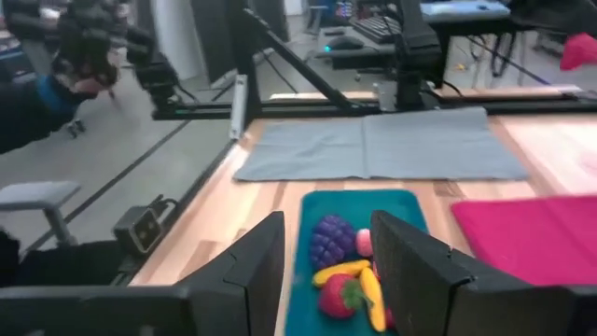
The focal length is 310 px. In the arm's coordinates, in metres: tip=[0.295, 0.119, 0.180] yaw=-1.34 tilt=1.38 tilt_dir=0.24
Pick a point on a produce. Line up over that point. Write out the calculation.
Produce: at (332, 236)
Spot straight below the gripper: below the image
Offset right in the image ≈ 0.015 m
Offset up in the image ≈ 0.156 m
Image right, in the arm's axes = (cos(yaw), sin(yaw)) = (cos(-1.34), sin(-1.34)) = (0.229, -0.973)
Image up, in the arm's axes = (-sin(yaw), cos(yaw)) = (0.973, 0.229)
Move = offset right × image right + offset up × image up = 0.015 × (0.229, -0.973) + 0.156 × (0.973, 0.229) = (0.155, 0.021) m
New position = tip + move = (0.295, 0.119) + (0.155, 0.021) = (0.450, 0.140) m
Length of the move = √(0.155² + 0.021²) = 0.156 m
Lined up already (within 0.02 m)? 0.156 ≥ 0.02, so no
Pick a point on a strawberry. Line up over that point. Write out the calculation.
Strawberry: at (340, 295)
Spot straight below the gripper: below the image
Offset right in the image ≈ 0.016 m
Offset up in the image ≈ 0.089 m
Image right, in the arm's axes = (cos(yaw), sin(yaw)) = (cos(-1.34), sin(-1.34)) = (0.229, -0.973)
Image up, in the arm's axes = (-sin(yaw), cos(yaw)) = (0.973, 0.229)
Move = offset right × image right + offset up × image up = 0.016 × (0.229, -0.973) + 0.089 × (0.973, 0.229) = (0.090, 0.005) m
New position = tip + move = (0.295, 0.119) + (0.090, 0.005) = (0.385, 0.124) m
Length of the move = √(0.090² + 0.005²) = 0.090 m
Lined up already (within 0.02 m)? 0.090 ≥ 0.02, so no
